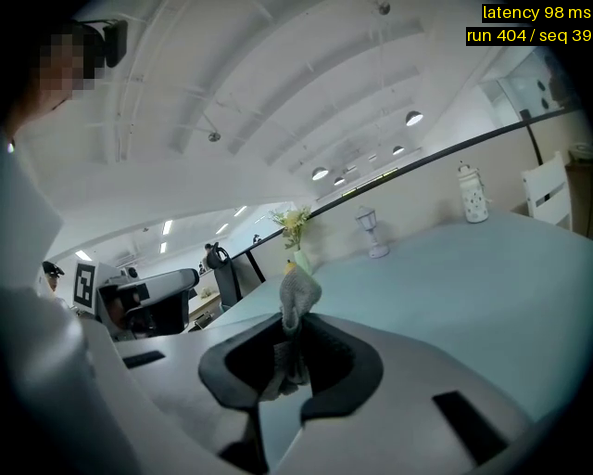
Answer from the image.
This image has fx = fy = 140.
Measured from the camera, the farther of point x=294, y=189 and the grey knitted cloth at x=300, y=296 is point x=294, y=189.
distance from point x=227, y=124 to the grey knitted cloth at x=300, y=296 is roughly 3.6 m
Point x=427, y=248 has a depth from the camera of 0.3 m.
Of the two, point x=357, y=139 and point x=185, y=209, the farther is point x=357, y=139.
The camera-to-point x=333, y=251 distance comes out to 0.7 m.
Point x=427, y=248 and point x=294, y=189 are 5.0 m apart.
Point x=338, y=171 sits 5.4 m from the camera.
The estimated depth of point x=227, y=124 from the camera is 2.2 m.
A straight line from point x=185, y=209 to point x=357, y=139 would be 5.5 m long.
